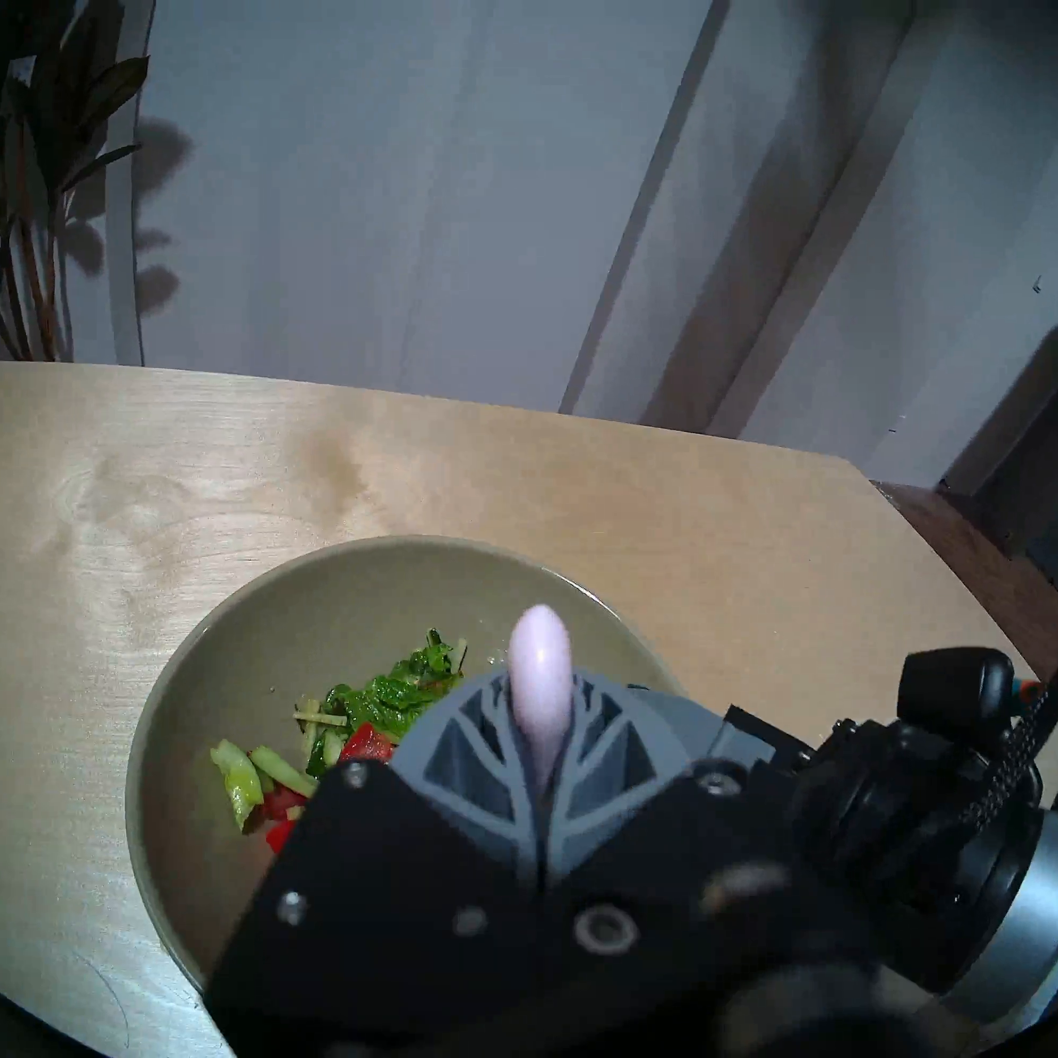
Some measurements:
1. How wide should I open the fingers to get around the pink spoon in inches? Number only.
0.5
2. Whats the length of the pink spoon
In inches, please. Number only.
1.5
3. Quick one: depth of the pink spoon in inches? Number only.
4.1
